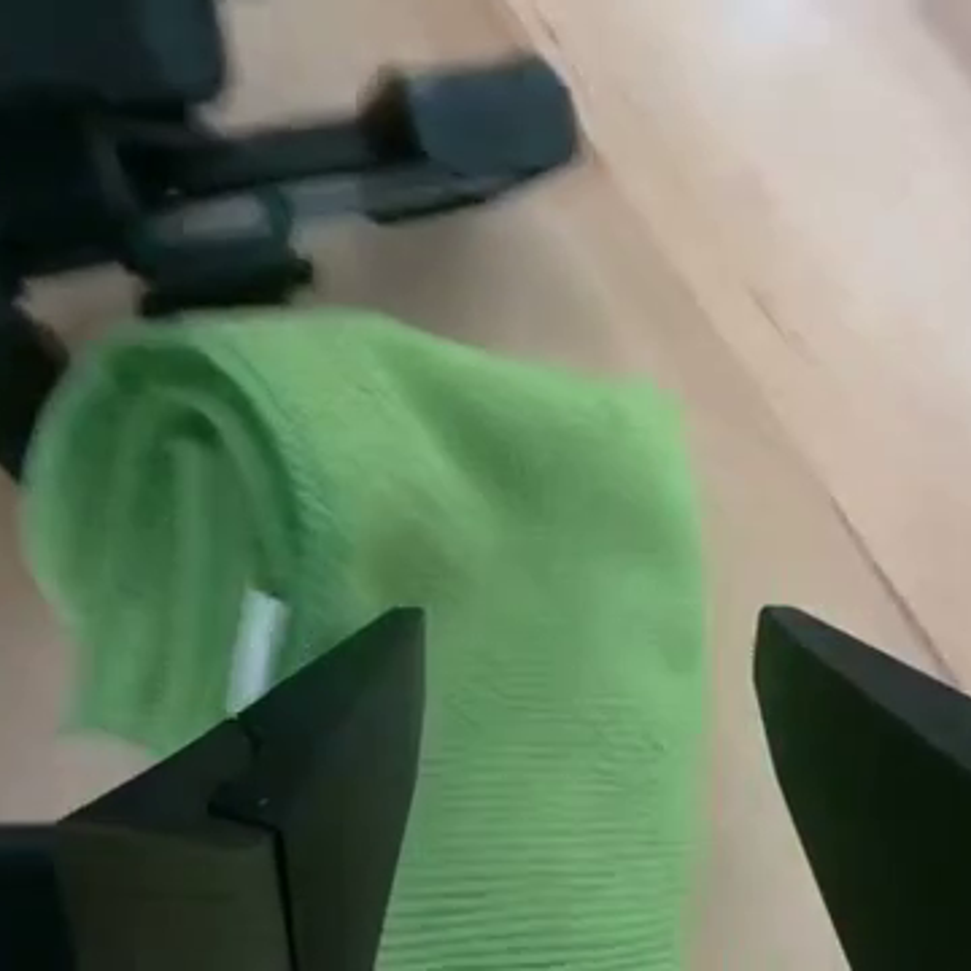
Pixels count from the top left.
Q: Pulling the green microfiber towel at (308, 457) to centre it in the picture: is the trailing edge its right or left side?
A: Left
Q: From the camera's view, if a tape measure were pulled out from the small white label at (262, 624) to reach the gripper, which way would it extend, right or left?
A: Right
